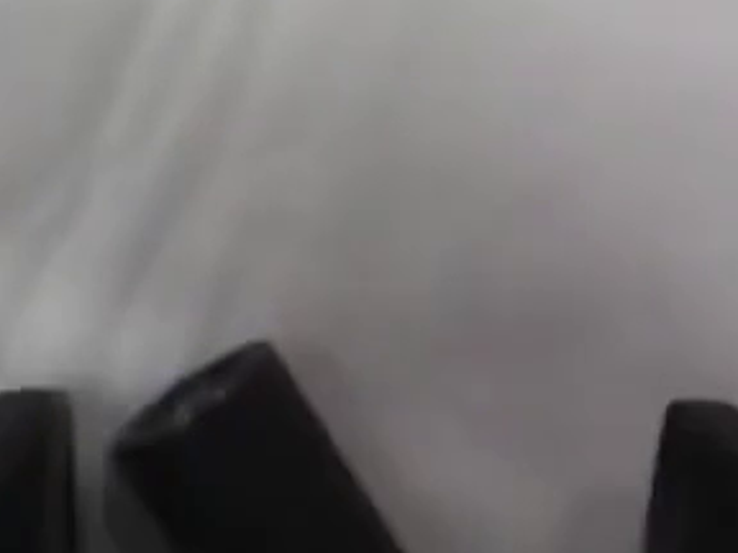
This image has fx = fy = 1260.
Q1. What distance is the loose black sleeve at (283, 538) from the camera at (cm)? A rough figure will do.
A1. About 11 cm

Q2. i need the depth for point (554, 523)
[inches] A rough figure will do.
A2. About 5 in

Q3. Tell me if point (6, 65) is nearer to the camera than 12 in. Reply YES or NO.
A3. YES

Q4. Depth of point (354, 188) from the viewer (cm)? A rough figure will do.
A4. About 13 cm

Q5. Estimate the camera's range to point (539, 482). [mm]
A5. About 137 mm

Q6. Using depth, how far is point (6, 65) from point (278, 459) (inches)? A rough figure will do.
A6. About 2 in

